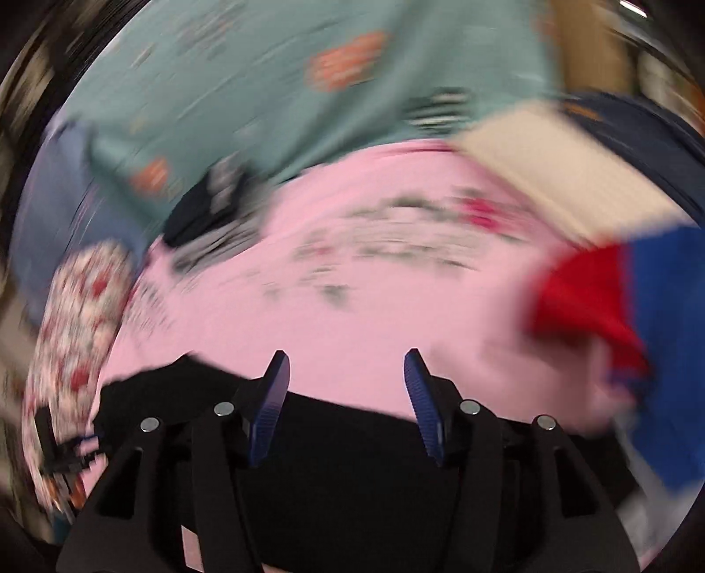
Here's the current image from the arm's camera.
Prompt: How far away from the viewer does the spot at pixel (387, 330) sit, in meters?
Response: 0.314

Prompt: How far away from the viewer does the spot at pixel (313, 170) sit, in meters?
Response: 0.547

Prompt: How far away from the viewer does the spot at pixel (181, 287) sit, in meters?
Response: 0.527

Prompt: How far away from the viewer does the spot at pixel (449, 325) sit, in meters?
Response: 0.291

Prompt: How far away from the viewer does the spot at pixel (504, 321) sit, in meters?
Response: 0.270

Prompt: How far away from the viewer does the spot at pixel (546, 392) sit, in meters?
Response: 0.203

